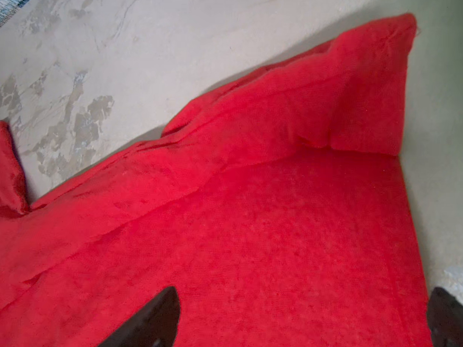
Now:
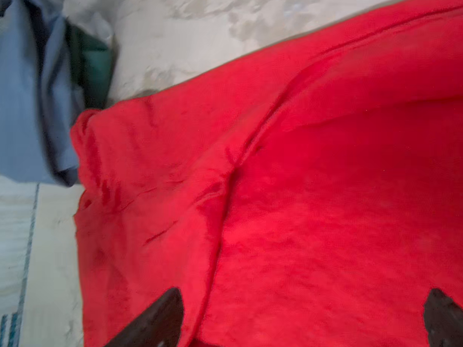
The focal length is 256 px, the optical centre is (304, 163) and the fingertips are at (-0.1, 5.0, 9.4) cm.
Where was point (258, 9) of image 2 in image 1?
[57, 147]
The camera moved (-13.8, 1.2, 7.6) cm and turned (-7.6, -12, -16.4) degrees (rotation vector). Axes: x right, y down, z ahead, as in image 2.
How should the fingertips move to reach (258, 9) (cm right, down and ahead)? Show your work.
In image 1: (57, 147)
Lens distortion: small
Without the rotation = (57, 147) rotated by (7.6, 12, 16.4) degrees = (155, 64)
Shift in x = 155 - 258 = -103 px
Pixels from centre = 155 - 304 = -149 px
Depth = (focal length · move right - pixels from centre · move ahead) / shift = (256 · (-13.8) - (-149) · 7.6) / (-103) = (-3532.8 - (-1132.4)) / (-103) = -2400.4 / (-103) = 23.3 cm
Right of the camera ≈ -4.2 cm
Down from the camera ≈ -13.2 cm
From the fingertips = (right, down, depth) - fingertips = (-4.2, -13.2, 23.3) - (-0.1, 5.0, 9.4) = (-4.1, -18.2, 13.9) cm
Would closing now pinch that exact spot? no
